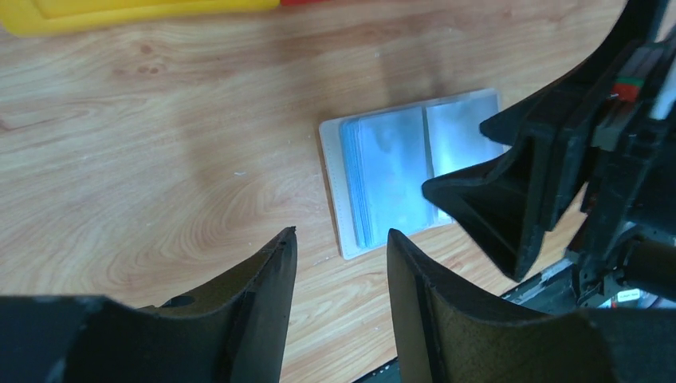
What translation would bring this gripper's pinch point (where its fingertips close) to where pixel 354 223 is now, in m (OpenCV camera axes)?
(0.009, 0.004, 0.107)

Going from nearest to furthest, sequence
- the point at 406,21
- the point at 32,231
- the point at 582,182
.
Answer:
the point at 582,182 → the point at 32,231 → the point at 406,21

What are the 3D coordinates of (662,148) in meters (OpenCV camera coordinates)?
(0.114, -0.017, 0.122)

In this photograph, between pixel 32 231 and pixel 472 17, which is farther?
pixel 472 17

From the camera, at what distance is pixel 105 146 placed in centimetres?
18.7

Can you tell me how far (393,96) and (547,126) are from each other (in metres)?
0.157

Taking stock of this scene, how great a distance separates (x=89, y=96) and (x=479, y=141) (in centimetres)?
26.8

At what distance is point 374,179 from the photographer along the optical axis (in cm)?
24.9

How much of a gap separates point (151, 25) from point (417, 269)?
0.191 meters

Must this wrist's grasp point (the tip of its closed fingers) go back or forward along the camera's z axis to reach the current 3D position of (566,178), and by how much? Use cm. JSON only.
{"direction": "back", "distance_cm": 2.9}

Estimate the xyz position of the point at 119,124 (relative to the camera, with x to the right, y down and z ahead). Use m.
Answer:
(-0.124, -0.039, 0.188)

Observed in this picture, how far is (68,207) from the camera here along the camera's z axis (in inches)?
7.31

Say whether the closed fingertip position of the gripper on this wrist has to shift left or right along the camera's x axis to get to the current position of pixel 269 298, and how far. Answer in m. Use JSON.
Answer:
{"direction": "left", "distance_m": 0.019}

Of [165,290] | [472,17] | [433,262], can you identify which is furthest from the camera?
[472,17]

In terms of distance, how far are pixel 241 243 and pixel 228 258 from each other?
13mm

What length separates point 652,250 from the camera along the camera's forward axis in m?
0.393

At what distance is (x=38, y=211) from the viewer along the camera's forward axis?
0.592 feet

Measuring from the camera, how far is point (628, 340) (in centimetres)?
3.1

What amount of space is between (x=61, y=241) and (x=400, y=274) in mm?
189

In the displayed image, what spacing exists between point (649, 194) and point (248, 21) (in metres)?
0.216

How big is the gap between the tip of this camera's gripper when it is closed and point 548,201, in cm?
8.2

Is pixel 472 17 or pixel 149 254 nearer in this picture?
pixel 149 254

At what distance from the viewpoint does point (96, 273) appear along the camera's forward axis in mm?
197

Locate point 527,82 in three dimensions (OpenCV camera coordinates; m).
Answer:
(0.166, -0.102, 0.311)

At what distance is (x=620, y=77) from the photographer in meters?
0.114

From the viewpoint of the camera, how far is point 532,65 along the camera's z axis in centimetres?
31.0

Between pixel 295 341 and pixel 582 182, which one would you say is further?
pixel 295 341
